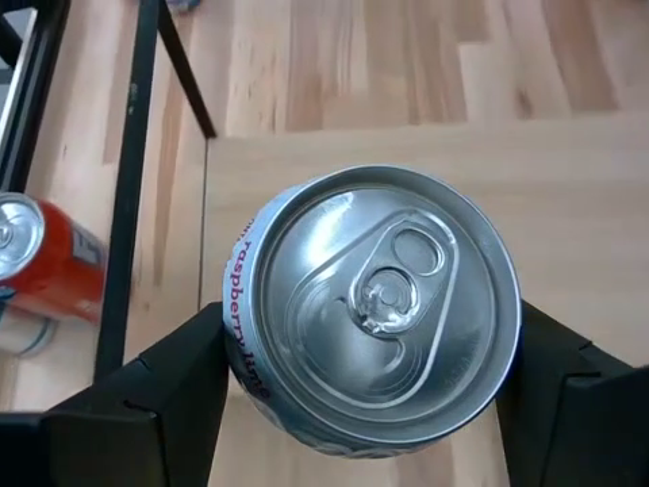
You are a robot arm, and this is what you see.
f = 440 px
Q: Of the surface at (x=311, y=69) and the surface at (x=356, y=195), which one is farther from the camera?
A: The surface at (x=311, y=69).
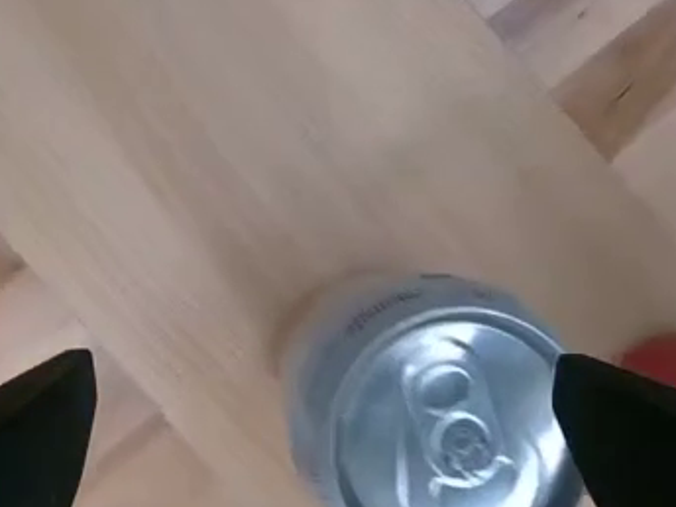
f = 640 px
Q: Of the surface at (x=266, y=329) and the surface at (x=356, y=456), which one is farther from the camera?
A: The surface at (x=266, y=329).
